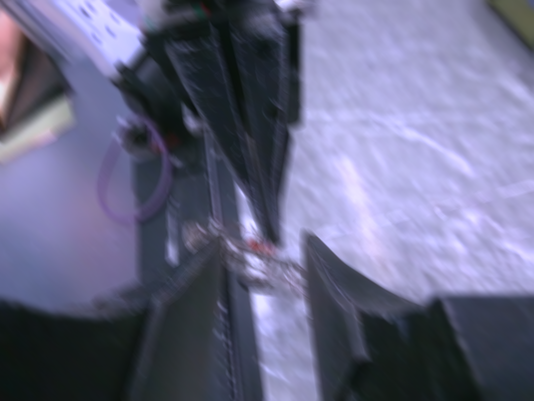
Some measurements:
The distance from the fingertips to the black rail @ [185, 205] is 36.0 cm.
